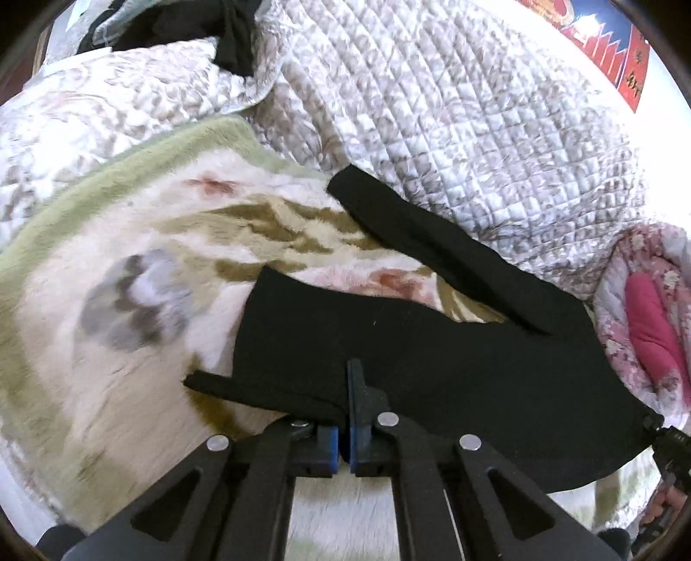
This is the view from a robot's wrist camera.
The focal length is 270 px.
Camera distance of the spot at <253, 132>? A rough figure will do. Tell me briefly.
It's about 14 inches away.
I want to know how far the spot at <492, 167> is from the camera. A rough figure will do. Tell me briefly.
Roughly 15 inches.
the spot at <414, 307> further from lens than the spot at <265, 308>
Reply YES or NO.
YES.
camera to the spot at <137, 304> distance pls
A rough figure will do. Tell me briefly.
It's 5 inches away.
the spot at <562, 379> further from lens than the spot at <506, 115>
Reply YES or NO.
NO.
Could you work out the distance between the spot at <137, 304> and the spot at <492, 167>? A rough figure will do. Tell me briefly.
It comes to 20 inches.
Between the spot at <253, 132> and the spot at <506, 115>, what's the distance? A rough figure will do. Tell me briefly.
It's about 17 inches.
